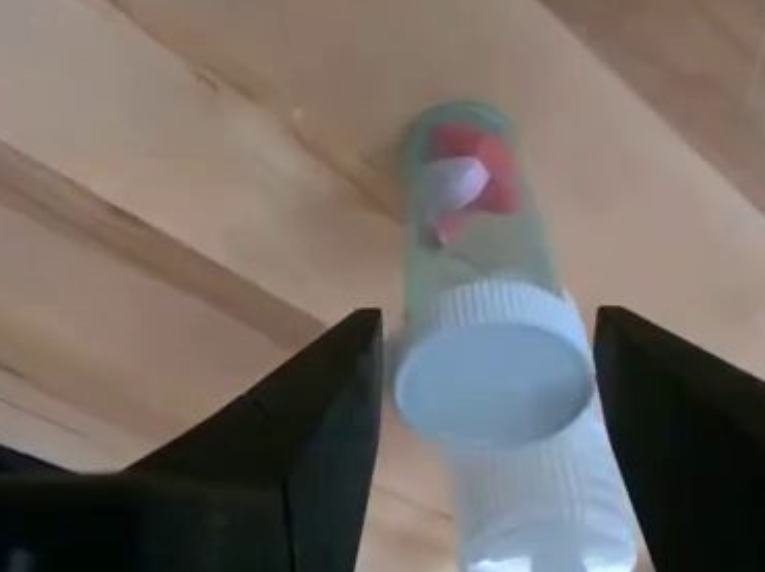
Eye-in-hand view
> What does the white cap near (493, 376) measure across? Tell me briefly.
About 24 mm across.
> How far off is the white cap near (493, 376) from whoever took this picture? Answer in a sentence.
It's about 85 mm away.
